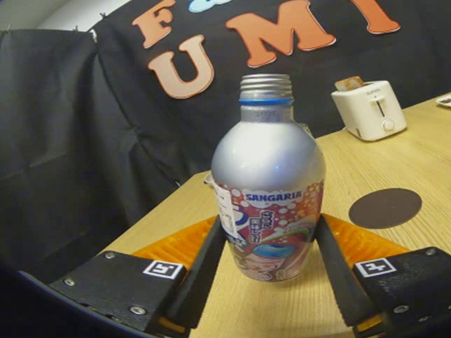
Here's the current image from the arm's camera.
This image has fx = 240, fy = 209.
Input: Using a heat-style depth colormap where near is light and far is dark, would the white toaster or the silver aluminium bottle located at [268, 171] be the darker patch? Answer the silver aluminium bottle located at [268, 171] or the white toaster.
Output: the white toaster
Input: To wedge a folded napkin into the gap between the white toaster and the silver aluminium bottle located at [268, 171], which side of the silver aluminium bottle located at [268, 171] should it go against, from the camera's view: right or left?
Output: right
Input: When the wrist drifts right in the image from above the silver aluminium bottle located at [268, 171], is it going away from or toward the white toaster?
Output: toward
Input: If the silver aluminium bottle located at [268, 171] and the white toaster were towed in a line straight toward the camera, would the white toaster be in front?
Output: no
Input: Which way should I slide the crop box to centre the dark round coaster located at [385, 208], left or right?
Output: right
Input: Pushing the dark round coaster located at [385, 208] leftward: does that bring it nearer the image centre?
Output: yes
